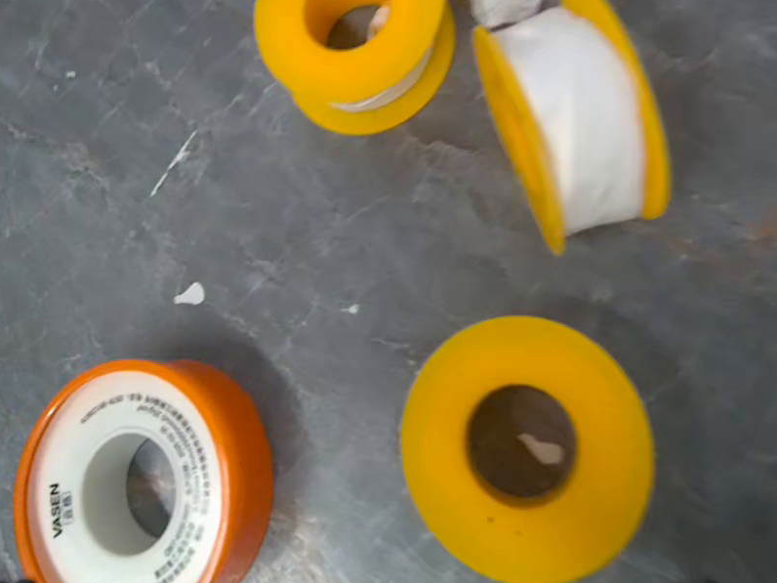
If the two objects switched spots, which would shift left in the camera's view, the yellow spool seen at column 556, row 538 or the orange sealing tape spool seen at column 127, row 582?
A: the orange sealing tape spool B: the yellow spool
B
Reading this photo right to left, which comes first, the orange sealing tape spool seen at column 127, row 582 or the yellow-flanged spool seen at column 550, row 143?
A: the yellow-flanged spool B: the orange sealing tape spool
A
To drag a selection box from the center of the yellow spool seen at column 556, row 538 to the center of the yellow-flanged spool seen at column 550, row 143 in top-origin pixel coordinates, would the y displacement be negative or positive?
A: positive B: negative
B
